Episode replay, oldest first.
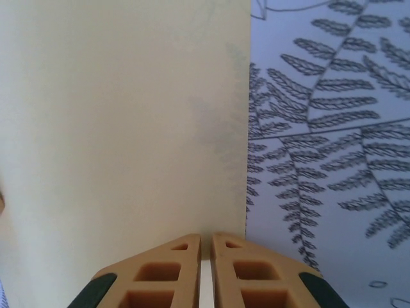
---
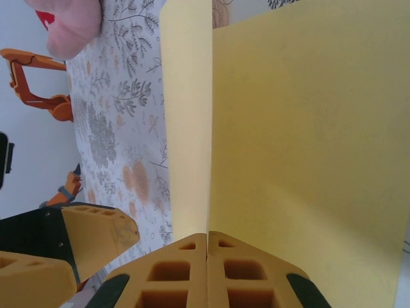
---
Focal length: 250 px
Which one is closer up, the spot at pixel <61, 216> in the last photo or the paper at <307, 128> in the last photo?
I'd say the paper at <307, 128> in the last photo.

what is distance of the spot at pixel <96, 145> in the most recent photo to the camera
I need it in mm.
I'd estimate 404 mm.

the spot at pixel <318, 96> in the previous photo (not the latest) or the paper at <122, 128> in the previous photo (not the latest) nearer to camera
The nearer one is the spot at pixel <318, 96> in the previous photo (not the latest).

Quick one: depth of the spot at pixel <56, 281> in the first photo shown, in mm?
It's about 148 mm away.

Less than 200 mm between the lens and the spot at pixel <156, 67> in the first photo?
Yes

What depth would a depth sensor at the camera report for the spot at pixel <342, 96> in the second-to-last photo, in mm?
About 64 mm.

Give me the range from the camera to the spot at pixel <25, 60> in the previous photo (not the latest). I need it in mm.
107 mm.

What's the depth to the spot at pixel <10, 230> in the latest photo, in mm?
Somewhere near 169 mm.

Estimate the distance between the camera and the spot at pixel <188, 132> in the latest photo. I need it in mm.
Looks like 173 mm.

